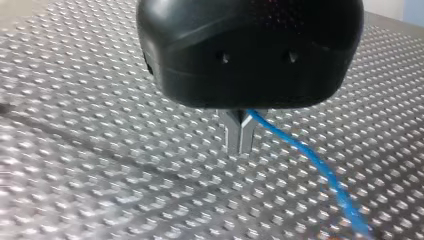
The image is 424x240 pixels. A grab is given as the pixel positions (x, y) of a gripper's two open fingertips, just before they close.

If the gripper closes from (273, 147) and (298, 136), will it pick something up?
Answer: Yes

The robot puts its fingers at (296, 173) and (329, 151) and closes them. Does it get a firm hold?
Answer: Yes

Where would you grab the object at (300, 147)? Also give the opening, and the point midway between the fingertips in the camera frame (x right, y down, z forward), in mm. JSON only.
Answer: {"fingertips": [[314, 193], [320, 147]], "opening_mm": 62, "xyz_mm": [103, 40, 308]}

